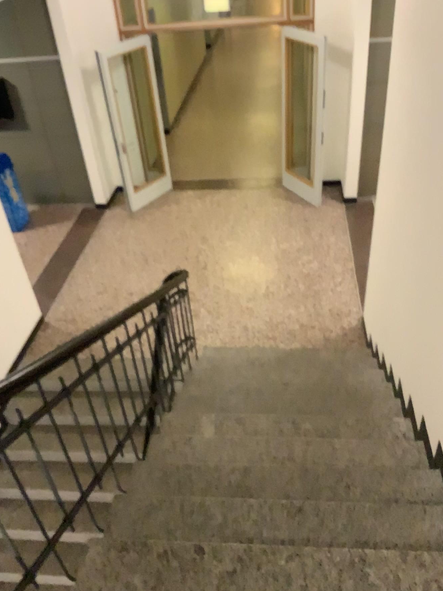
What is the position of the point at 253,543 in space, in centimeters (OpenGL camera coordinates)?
(14, -103, -222)

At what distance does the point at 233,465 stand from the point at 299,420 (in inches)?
29.5

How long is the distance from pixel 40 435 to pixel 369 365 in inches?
128

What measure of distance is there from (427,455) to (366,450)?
0.36 meters

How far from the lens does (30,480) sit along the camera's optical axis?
1.95 m

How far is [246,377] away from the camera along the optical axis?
4.42m

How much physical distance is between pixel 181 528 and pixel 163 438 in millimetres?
975

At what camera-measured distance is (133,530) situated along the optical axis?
2.31 metres

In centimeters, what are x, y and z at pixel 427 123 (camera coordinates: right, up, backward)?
(108, 90, -279)

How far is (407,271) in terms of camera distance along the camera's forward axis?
10.6 ft

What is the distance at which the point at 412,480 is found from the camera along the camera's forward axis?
2.65m

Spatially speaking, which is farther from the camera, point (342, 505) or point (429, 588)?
point (342, 505)

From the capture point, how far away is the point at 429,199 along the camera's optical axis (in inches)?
109

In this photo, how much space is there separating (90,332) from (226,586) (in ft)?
3.73

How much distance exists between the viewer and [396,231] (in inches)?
140

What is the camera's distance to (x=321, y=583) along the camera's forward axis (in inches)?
78.5

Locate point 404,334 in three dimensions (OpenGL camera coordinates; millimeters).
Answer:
(1135, -244, -3306)

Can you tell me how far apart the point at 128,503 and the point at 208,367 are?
2269 millimetres

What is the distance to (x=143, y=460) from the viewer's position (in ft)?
9.75
